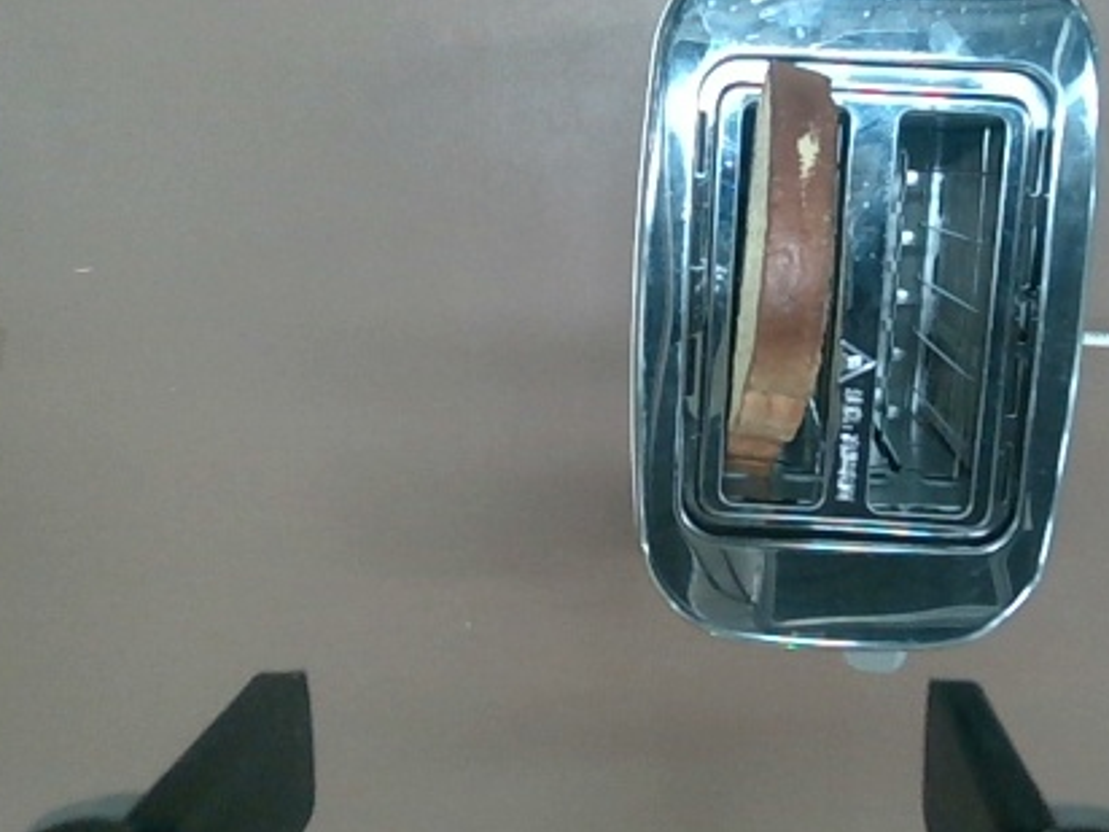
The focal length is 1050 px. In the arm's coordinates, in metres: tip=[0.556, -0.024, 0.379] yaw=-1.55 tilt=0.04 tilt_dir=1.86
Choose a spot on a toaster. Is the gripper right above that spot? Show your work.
Toaster: at (679, 348)
Spot straight below the gripper: (685, 421)
Offset right in the image: about -0.001 m
Offset up in the image: about 0.026 m
Image right, in the arm's axes = (cos(yaw), sin(yaw)) = (cos(-1.55), sin(-1.55)) = (0.021, -1.000)
Image up, in the arm's axes = (-sin(yaw), cos(yaw)) = (1.000, 0.021)
Move = offset right * image right + offset up * image up = -0.001 * (0.021, -1.000) + 0.026 * (1.000, 0.021) = (0.026, 0.002) m
New position = tip + move = (0.556, -0.024) + (0.026, 0.002) = (0.582, -0.022) m
Distance to move = sqrt(0.026^2 + 0.002^2) = 0.026 m
Lined up (within 0.02 m)? 0.026 >= 0.02, so no
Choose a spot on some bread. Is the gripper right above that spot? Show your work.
Bread: at (776, 267)
Spot straight below the gripper: (685, 421)
Offset right in the image: about 0.028 m
Offset up in the image: about 0.059 m
Image right, in the arm's axes = (cos(yaw), sin(yaw)) = (cos(-1.55), sin(-1.55)) = (0.021, -1.000)
Image up, in the arm's axes = (-sin(yaw), cos(yaw)) = (1.000, 0.021)
Move = offset right * image right + offset up * image up = 0.028 * (0.021, -1.000) + 0.059 * (1.000, 0.021) = (0.060, -0.027) m
New position = tip + move = (0.556, -0.024) + (0.060, -0.027) = (0.616, -0.051) m
Distance to move = sqrt(0.060^2 + (-0.027)^2) = 0.066 m
Lined up (within 0.02 m)? 0.066 >= 0.02, so no
